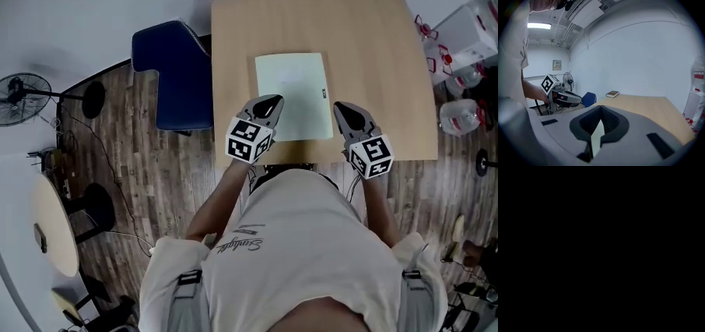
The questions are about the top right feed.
1. depth from camera for the book located at (x=612, y=94)
80.2 centimetres
2. Depth order question: does the spot at pixel (x=619, y=98) come after the spot at pixel (x=613, y=37) going away from the camera? Reply YES or NO.
NO
3. is the spot at pixel (x=607, y=89) further away than 260 centimetres from cam
Reply YES or NO.
NO
4. Does the gap between the lens and the spot at pixel (x=625, y=73) exceed 100 centimetres? Reply YES or NO.
NO
